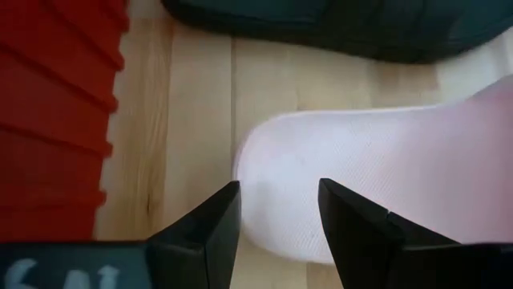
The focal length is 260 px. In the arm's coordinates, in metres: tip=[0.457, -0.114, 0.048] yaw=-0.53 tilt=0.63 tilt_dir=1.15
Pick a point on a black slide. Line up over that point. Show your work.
Black slide: pixel (393, 30)
Where the gripper would land: (282, 200)
Gap right in the image ≈ 0.063 m
Gap up in the image ≈ 0.088 m
Image right, in the arm's axes = (cos(yaw), sin(yaw)) = (cos(-0.53), sin(-0.53)) = (0.863, -0.506)
Image up, in the arm's axes = (-sin(yaw), cos(yaw)) = (0.506, 0.863)
Move = gap right × image right + gap up × image up = 0.063 × (0.863, -0.506) + 0.088 × (0.506, 0.863) = (0.099, 0.044) m
Goal = tip + move = (0.457, -0.114) + (0.099, 0.044) = (0.556, -0.070) m
Length of the move = √(0.099² + 0.044²) = 0.108 m
Lined up already (within 0.02 m)? 0.108 ≥ 0.02, so no
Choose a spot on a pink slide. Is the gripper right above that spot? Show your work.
Pink slide: pixel (422, 157)
Where the gripper would land: (282, 200)
Gap right in the image ≈ 0.083 m
Gap up in the image ≈ 0.023 m
Image right, in the arm's axes = (cos(yaw), sin(yaw)) = (cos(-0.53), sin(-0.53)) = (0.863, -0.506)
Image up, in the arm's axes = (-sin(yaw), cos(yaw)) = (0.506, 0.863)
Move = gap right × image right + gap up × image up = 0.083 × (0.863, -0.506) + 0.023 × (0.506, 0.863) = (0.083, -0.022) m
Goal = tip + move = (0.457, -0.114) + (0.083, -0.022) = (0.540, -0.136) m
Length of the move = √(0.083² + (-0.022)²) = 0.086 m
Lined up (within 0.02 m)? 0.086 ≥ 0.02, so no
